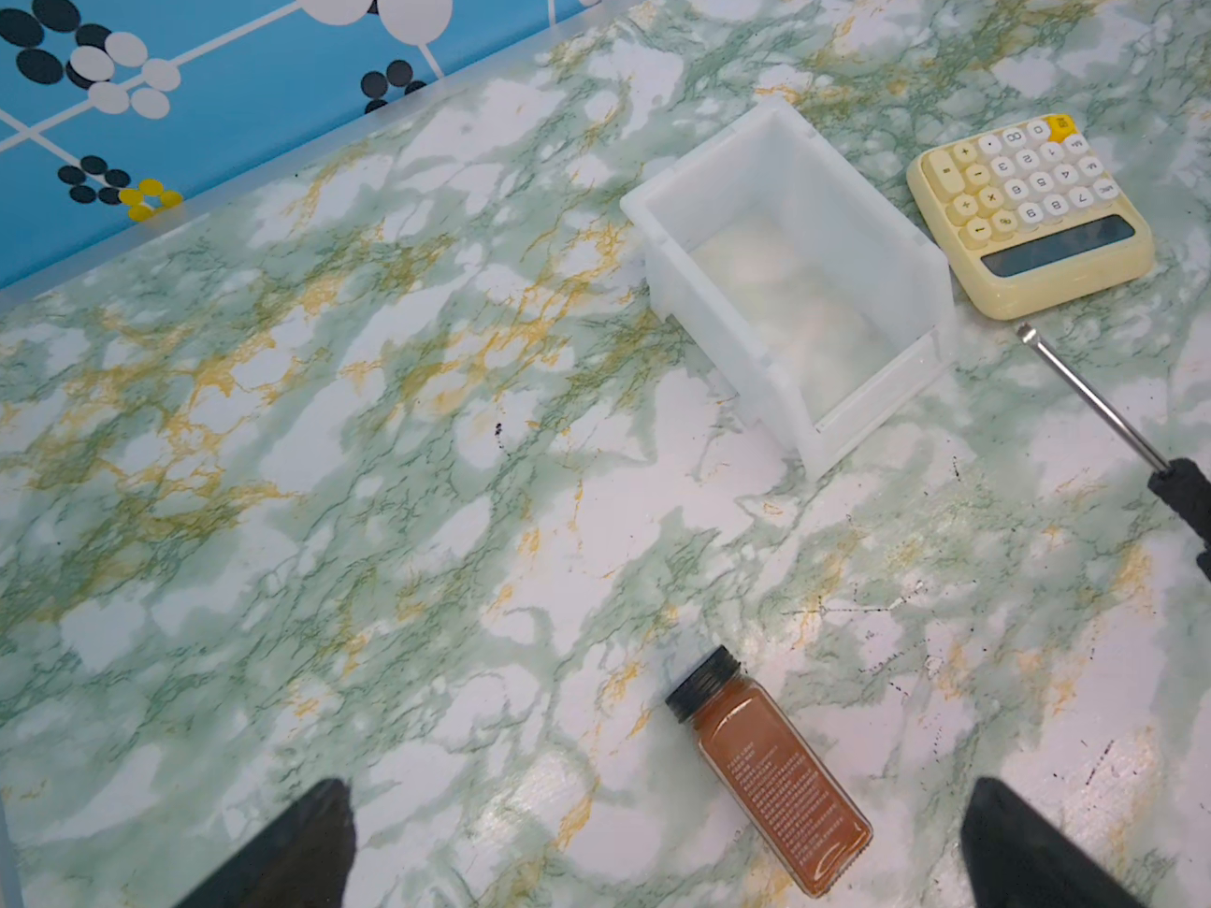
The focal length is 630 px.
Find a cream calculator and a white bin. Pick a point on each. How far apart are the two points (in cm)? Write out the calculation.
Cream calculator: at (1041, 231), depth: about 41.5 cm
White bin: at (792, 270), depth: about 43.2 cm
Gap across the image: about 16.1 cm
Depth gap = 43.2 - 41.5 = 1.7 cm
Straight-line distance = sqrt(gap across the image^2 + depth gap^2) = sqrt(16.1^2 + 1.7^2) = 16.2 cm
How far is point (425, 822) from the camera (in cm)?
33.5
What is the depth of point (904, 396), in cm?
37.8
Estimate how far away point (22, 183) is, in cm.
41.5
